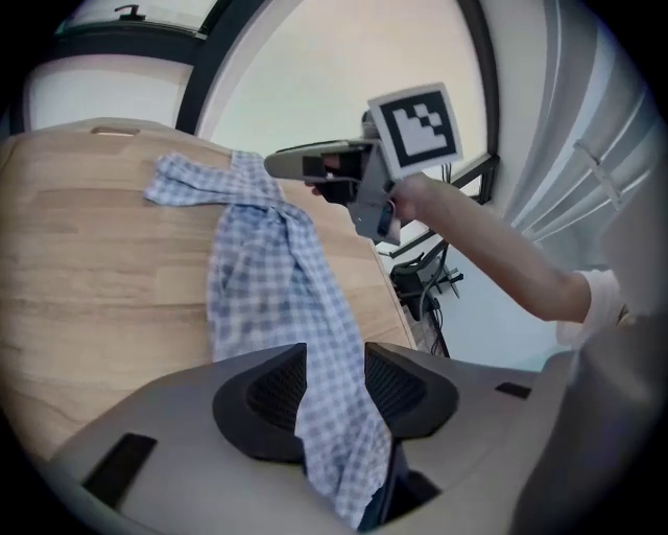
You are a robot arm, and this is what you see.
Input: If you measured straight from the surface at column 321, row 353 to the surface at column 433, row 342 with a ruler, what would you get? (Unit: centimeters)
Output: 322.4 cm.
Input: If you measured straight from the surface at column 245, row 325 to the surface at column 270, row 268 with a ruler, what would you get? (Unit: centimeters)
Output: 8.3 cm.
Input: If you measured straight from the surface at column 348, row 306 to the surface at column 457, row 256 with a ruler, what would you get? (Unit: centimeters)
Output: 290.7 cm.
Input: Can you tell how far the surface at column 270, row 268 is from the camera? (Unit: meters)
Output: 0.207 m.
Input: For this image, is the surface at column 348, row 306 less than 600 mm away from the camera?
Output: Yes.
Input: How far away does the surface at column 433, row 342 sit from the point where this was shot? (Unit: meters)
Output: 2.514 m.
